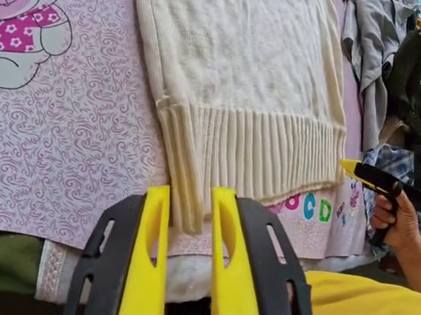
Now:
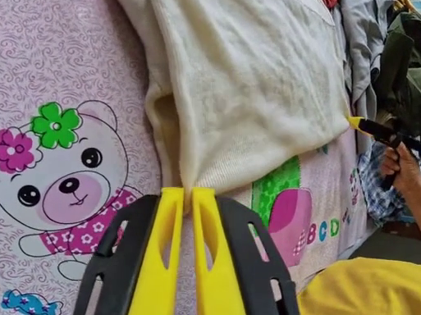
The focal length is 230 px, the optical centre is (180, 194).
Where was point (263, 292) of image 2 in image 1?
on the gripper
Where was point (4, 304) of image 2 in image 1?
out of view
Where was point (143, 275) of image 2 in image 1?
moved
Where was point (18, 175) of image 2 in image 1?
out of view
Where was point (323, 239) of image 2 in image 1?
[309, 218]
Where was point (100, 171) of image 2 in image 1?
out of view
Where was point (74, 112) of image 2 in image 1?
out of view
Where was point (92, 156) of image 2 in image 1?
out of view
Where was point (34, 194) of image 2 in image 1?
out of view
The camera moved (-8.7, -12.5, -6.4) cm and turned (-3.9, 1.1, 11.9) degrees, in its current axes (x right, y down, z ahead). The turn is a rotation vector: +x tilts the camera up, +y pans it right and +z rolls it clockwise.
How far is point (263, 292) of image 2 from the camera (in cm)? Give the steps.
In image 1: it moves with the camera, so can't triangulate
Depth by eye ≈ 7.1 cm
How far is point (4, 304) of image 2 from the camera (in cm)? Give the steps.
In image 1: out of view, so can't triangulate
Depth by eye ≈ 13.0 cm
